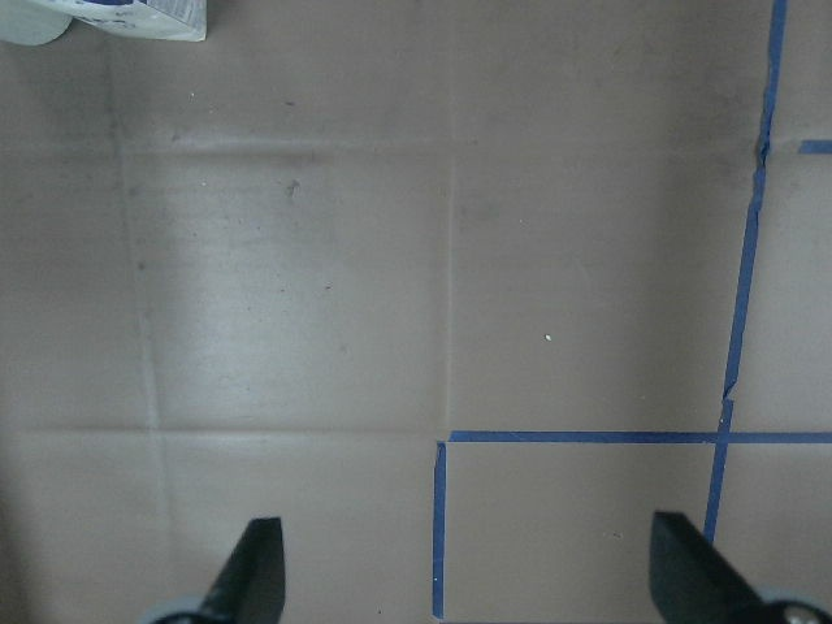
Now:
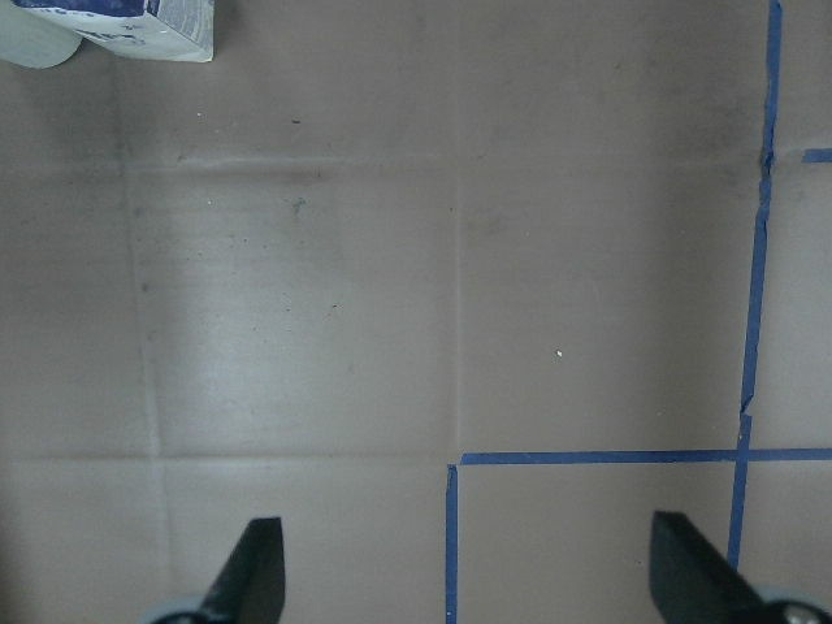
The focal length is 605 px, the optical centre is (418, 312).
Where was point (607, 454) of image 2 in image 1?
[592, 435]
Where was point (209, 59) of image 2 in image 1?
[202, 38]
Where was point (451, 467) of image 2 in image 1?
[440, 443]
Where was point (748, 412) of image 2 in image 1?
[730, 397]
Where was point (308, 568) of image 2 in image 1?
[302, 536]
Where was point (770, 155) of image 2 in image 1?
[766, 145]
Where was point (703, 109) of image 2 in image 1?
[701, 97]
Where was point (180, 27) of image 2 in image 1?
[171, 11]
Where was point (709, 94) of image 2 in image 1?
[707, 81]
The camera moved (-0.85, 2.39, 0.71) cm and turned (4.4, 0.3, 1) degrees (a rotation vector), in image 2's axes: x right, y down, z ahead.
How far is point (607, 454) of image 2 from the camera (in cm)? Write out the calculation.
Same point in image 1: (592, 435)
Lens distortion: small
Without the rotation = (592, 435) rotated by (-4.4, -0.3, -1) degrees = (594, 481)
Shift in y = 481 - 454 = 27 px
Pixels from centre = 481 - 312 = 169 px
Depth = (focal length * move down - pixels from centre * move ahead) / shift = (605 * 2.39 - 169 * 0.71) / 27 = (1445.95 - 119.99) / 27 = 1325.96 / 27 = 49.1 cm
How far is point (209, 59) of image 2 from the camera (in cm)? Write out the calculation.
Same point in image 1: (202, 38)
Lens distortion: small
Without the rotation = (202, 38) rotated by (-4.4, -0.3, -1) degrees = (201, 95)
Shift in y = 95 - 59 = 36 px
Pixels from centre = 95 - 312 = -217 px
Depth = (focal length * move down - pixels from centre * move ahead) / shift = (605 * 2.39 - (-217) * 0.71) / 36 = (1445.95 - (-154.07)) / 36 = 1600.02 / 36 = 44.4 cm
